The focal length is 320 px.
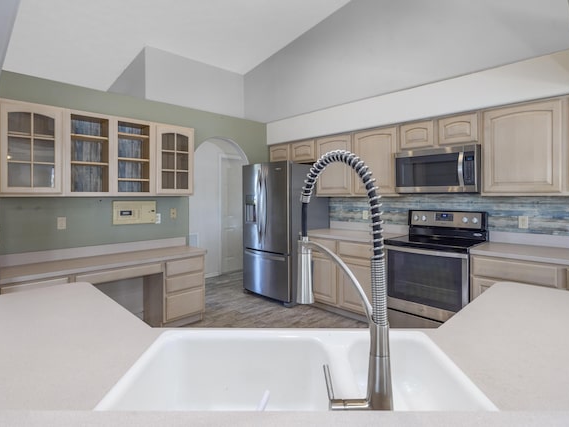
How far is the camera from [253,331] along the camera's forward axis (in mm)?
1075

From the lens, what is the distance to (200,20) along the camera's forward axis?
351 cm

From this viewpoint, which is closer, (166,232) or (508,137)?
(508,137)

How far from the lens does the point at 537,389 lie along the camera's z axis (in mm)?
737

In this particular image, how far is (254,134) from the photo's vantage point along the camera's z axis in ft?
14.8

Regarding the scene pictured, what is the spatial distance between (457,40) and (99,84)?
4274mm

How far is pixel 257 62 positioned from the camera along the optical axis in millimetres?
4594

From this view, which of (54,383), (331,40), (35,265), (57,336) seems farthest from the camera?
(331,40)

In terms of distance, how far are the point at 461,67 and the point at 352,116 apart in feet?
3.65

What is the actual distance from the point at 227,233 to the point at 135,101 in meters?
2.72

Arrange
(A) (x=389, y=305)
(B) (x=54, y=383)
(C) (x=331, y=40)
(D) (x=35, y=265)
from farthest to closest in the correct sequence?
(C) (x=331, y=40), (A) (x=389, y=305), (D) (x=35, y=265), (B) (x=54, y=383)

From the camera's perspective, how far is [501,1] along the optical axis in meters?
2.73

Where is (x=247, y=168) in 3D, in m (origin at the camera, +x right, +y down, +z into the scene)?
(-0.48, -0.58, 4.14)

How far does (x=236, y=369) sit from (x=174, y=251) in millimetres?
2414

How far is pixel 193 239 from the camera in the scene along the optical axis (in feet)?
16.4

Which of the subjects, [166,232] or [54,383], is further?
[166,232]

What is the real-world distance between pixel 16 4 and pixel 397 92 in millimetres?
3057

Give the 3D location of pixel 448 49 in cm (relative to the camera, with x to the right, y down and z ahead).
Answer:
(152, -152, 304)

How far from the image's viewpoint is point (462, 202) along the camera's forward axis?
3133mm

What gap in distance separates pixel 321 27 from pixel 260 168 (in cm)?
190

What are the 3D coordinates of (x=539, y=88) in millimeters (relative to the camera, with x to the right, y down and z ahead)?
(1943, -954, 2517)

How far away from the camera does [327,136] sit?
155 inches

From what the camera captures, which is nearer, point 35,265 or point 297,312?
point 35,265
